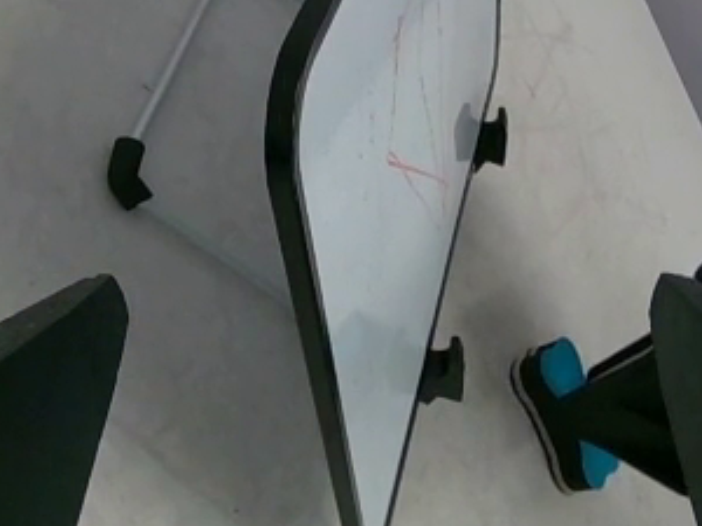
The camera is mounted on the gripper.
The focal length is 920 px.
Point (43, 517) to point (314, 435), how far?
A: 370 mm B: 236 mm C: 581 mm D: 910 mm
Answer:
B
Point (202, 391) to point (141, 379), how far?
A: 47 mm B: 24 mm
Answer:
B
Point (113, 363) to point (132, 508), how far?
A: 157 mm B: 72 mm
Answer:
A
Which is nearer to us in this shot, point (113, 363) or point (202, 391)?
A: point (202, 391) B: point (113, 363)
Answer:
B
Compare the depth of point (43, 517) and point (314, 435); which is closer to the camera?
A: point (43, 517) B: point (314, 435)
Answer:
A
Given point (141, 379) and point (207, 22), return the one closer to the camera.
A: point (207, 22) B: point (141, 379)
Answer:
B
